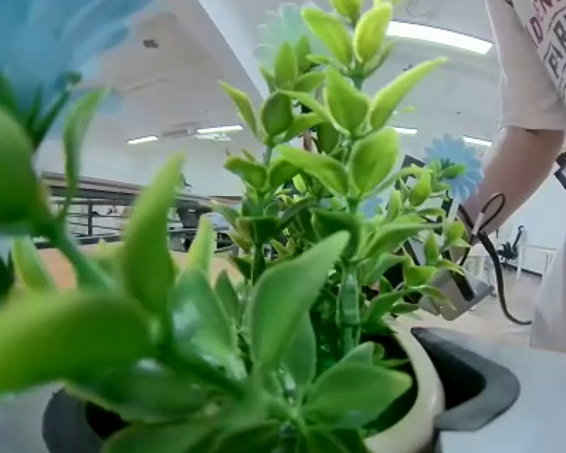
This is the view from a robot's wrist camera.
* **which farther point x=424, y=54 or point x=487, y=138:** Point x=487, y=138
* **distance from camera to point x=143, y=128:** 4.48 metres
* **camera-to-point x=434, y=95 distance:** 2.96 metres
